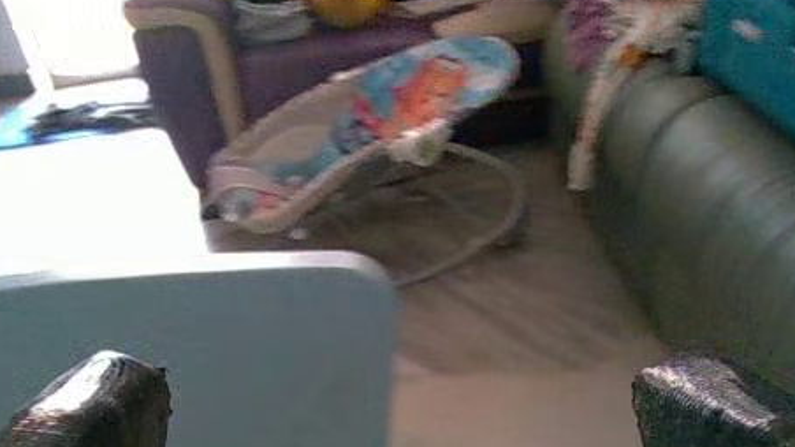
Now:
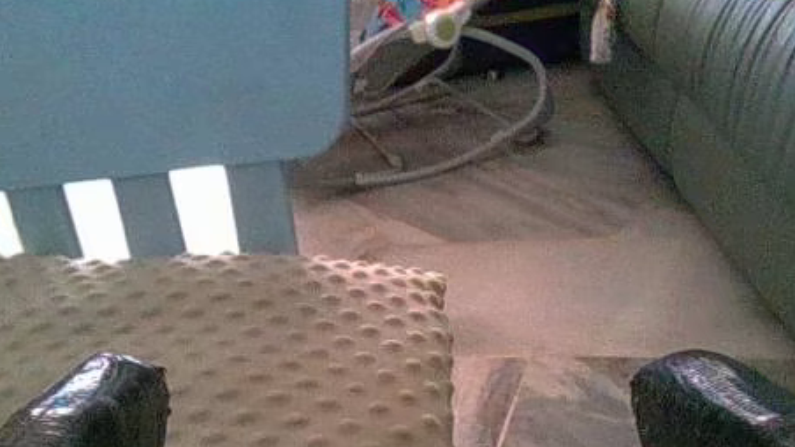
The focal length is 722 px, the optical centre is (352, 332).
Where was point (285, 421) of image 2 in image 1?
out of view
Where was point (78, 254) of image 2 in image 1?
out of view
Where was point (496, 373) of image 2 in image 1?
out of view
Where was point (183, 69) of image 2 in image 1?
[220, 446]
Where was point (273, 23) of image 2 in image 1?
[319, 412]
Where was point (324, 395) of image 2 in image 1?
out of view
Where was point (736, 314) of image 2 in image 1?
out of view
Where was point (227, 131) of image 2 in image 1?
out of view
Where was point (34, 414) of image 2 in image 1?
on the gripper
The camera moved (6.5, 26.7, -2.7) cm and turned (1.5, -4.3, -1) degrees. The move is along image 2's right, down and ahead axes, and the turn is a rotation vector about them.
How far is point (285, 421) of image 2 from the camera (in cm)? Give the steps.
Match in image 1: out of view, so can't triangulate
Depth by eye: about 37.4 cm
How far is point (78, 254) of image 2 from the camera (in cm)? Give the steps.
Match in image 1: out of view, so can't triangulate
Depth by eye: about 58.3 cm
